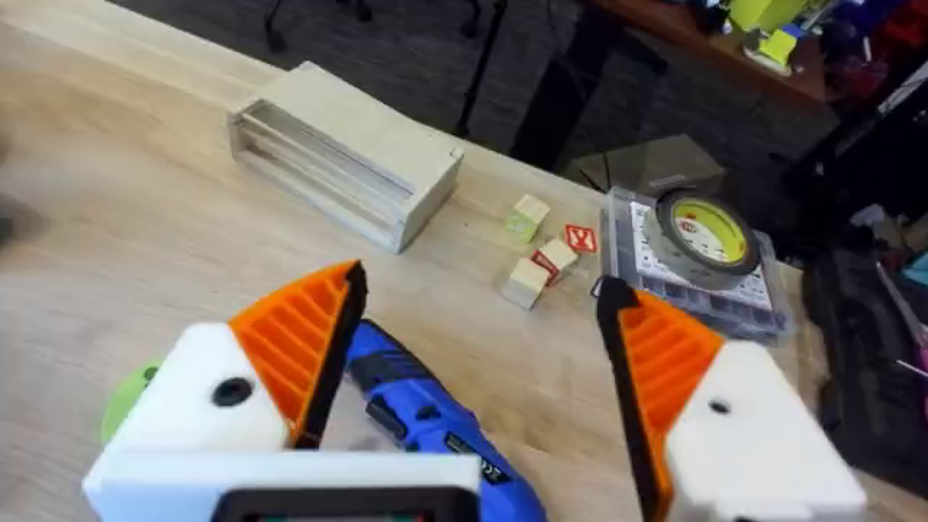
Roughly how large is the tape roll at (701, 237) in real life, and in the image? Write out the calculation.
Actual size ≈ 10.6 cm
Opposite edges: (655, 207), (749, 272)
Size in the image = √((749 − 655)² + (272 − 207)²) = 114 px
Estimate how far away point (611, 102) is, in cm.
241.2
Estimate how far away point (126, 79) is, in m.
0.516
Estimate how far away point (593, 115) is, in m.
2.314
